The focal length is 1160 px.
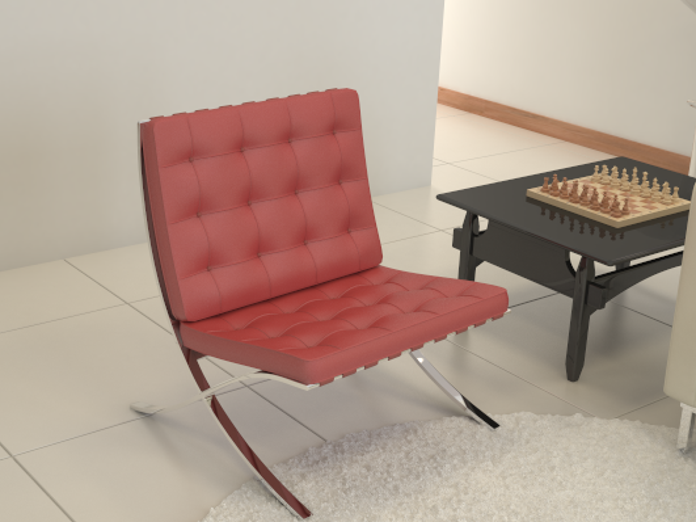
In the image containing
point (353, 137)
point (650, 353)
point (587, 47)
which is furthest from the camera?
point (587, 47)

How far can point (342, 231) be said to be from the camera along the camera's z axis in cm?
319

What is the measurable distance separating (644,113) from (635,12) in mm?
485

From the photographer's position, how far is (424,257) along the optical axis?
14.2 feet

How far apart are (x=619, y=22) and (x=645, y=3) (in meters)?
0.18

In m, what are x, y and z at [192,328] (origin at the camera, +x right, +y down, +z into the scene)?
(-0.38, 0.16, 2.83)

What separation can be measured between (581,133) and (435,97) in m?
1.22

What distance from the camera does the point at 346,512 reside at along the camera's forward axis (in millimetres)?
2689

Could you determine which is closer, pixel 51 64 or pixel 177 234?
pixel 177 234

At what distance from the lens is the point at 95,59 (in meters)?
3.95

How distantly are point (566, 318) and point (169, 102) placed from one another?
1604 millimetres

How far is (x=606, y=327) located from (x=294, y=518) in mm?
1541

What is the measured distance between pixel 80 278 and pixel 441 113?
3.05m

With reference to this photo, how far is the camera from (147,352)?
11.3 ft

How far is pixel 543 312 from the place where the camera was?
3881 millimetres

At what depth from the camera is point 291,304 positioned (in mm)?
3008

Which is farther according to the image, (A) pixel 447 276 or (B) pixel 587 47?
(B) pixel 587 47

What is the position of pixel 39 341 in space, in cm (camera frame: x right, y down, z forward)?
(-93, 24, 348)

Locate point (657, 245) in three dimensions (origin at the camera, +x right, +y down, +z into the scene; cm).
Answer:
(87, -4, 329)

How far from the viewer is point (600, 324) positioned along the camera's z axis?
3.81 metres

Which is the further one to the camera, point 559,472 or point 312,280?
point 312,280

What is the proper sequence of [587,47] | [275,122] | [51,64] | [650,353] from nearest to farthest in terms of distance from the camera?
1. [275,122]
2. [650,353]
3. [51,64]
4. [587,47]

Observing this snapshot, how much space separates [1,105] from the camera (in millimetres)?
3793
